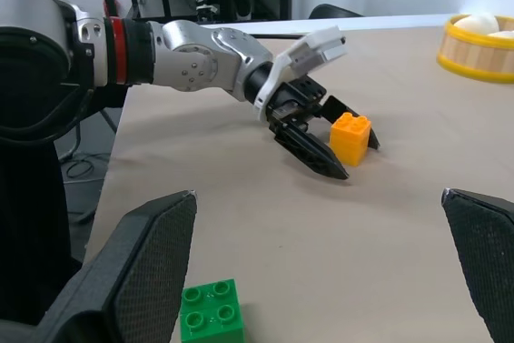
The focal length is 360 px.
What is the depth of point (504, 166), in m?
0.355
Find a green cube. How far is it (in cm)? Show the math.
Position in the image: (213, 324)
Opposite edges: (180, 334), (242, 321)
Span in the image = sqrt((242 - 180)^2 + (334 - 321)^2) = 63 px
True span: about 3.0 cm
Depth = focal length * true span / span in the image = 360 * 3.0 / 63 = 17.1 cm
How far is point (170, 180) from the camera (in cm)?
33.2
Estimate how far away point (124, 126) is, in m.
0.412
